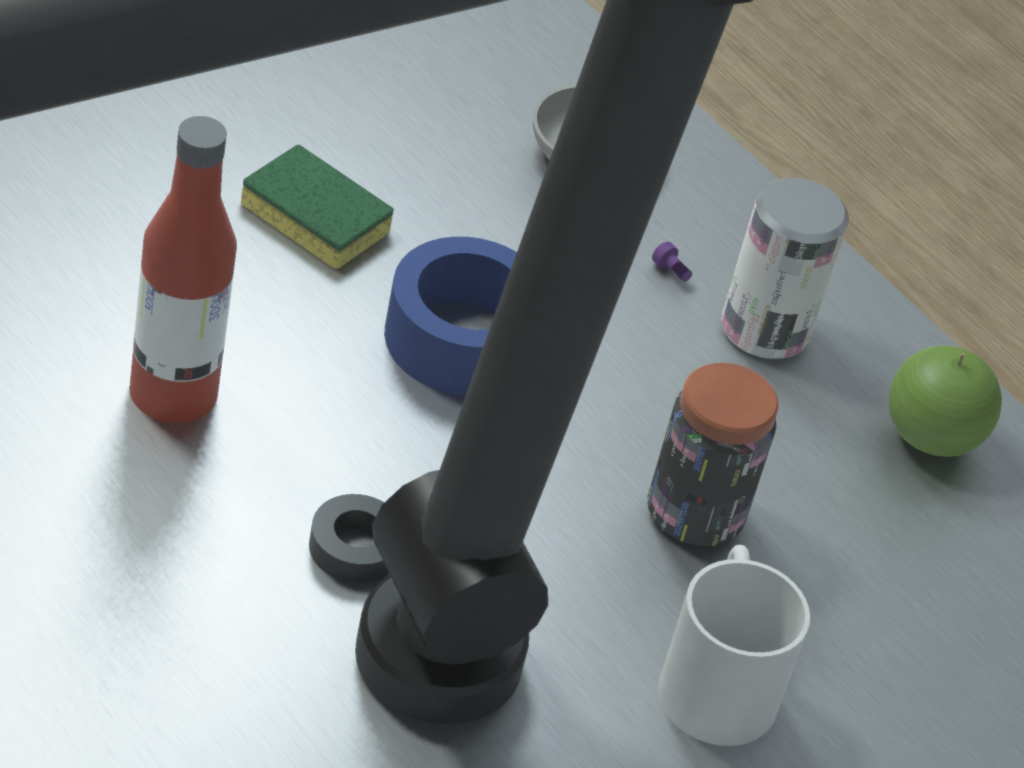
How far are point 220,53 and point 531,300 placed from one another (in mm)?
301

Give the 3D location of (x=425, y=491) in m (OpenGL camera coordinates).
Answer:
(-0.052, -0.065, -1.726)

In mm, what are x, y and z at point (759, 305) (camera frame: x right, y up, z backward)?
(174, 55, -2010)

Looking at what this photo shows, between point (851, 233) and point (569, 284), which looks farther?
point (851, 233)

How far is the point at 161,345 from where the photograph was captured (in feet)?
6.10

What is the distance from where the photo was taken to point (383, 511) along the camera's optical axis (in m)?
1.74

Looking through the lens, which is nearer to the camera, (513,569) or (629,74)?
(629,74)

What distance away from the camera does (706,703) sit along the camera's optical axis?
1.77 meters

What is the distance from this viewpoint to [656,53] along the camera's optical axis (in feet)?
4.73

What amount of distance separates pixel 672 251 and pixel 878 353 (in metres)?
0.17

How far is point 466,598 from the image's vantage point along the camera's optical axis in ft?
5.54

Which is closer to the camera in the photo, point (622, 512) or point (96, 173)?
point (622, 512)

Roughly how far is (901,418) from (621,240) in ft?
1.65

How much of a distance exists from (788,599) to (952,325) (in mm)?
1460

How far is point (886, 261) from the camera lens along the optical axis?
10.667ft

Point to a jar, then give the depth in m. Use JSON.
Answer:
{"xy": [713, 454], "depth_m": 1.839}

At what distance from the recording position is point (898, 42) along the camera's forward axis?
11.631 ft

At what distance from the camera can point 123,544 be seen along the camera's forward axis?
182.8 centimetres
